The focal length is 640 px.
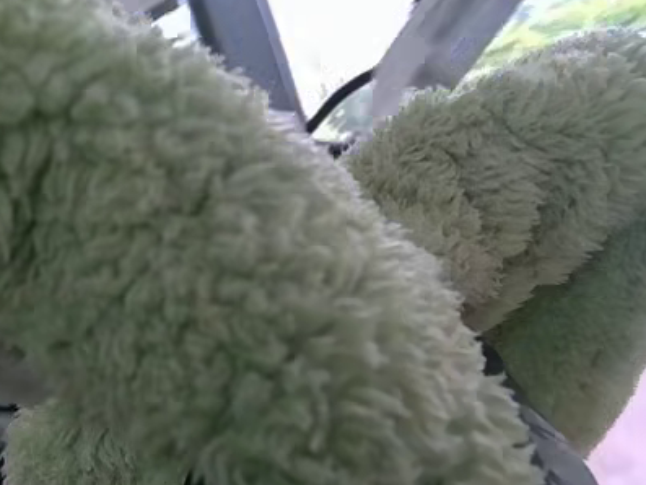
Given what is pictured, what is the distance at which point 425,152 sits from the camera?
3.57 inches

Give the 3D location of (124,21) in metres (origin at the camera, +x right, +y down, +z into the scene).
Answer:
(-0.020, -0.022, 0.064)

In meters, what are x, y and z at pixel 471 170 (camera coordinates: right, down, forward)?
(0.020, -0.010, 0.090)

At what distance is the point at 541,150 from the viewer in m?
0.09

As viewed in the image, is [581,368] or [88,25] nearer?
[88,25]

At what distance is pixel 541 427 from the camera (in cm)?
6.6

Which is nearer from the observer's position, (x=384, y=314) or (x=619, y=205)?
(x=384, y=314)

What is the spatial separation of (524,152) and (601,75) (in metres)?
0.01

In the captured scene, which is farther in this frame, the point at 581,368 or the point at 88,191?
the point at 581,368

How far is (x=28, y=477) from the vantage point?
93mm

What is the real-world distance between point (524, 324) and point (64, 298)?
0.240 ft

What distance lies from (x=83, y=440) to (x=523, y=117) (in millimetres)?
74

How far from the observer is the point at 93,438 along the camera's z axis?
0.09 meters

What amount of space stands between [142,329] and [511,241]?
0.186ft

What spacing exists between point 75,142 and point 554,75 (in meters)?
0.06

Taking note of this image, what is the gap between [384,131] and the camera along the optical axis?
95 mm

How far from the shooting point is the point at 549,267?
97 mm

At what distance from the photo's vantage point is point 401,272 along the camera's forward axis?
59 mm

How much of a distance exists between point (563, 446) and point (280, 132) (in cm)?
4.3

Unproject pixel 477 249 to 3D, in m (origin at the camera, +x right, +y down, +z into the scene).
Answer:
(0.022, 0.001, 0.094)

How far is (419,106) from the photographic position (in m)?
0.09
